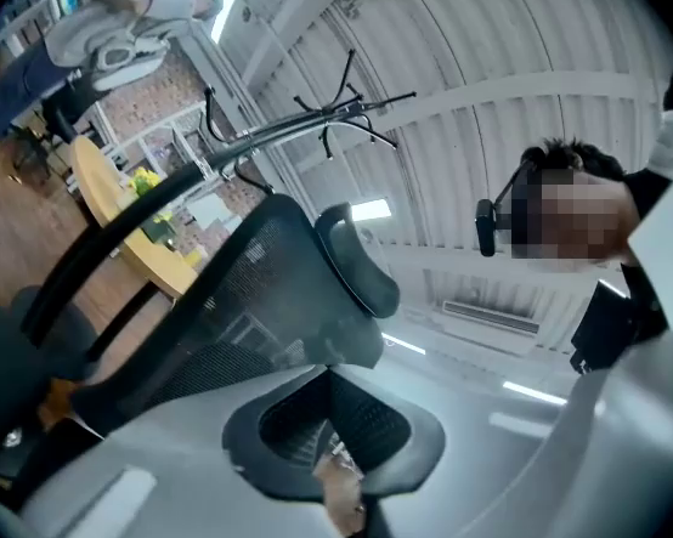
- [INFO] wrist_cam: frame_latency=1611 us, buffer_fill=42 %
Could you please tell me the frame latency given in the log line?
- 1611 us
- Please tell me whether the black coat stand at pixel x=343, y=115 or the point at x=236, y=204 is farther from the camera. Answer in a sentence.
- The more distant is the point at x=236, y=204.
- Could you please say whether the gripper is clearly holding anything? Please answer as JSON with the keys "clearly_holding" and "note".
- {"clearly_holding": false, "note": "No object can be clearly seen held in the gripper."}
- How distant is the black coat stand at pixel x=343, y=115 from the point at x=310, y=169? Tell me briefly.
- Approximately 2.06 m.
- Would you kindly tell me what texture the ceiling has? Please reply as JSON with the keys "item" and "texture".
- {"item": "ceiling", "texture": "ridged, like corrugated panels"}
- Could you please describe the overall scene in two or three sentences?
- This is a tilted, wide-angle view of an indoor workspace with a white ceiling, bright lights and a wooden floor. A dark office chair and a black coat stand are near the middle, with a round wooden table behind them. A person with dark hair wearing a head-mounted device is on the right, and part of another person is visible at the upper left.
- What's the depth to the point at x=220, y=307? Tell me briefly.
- 0.22 m.
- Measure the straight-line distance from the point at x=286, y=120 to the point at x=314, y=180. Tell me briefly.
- About 2.22 m, straight-line.
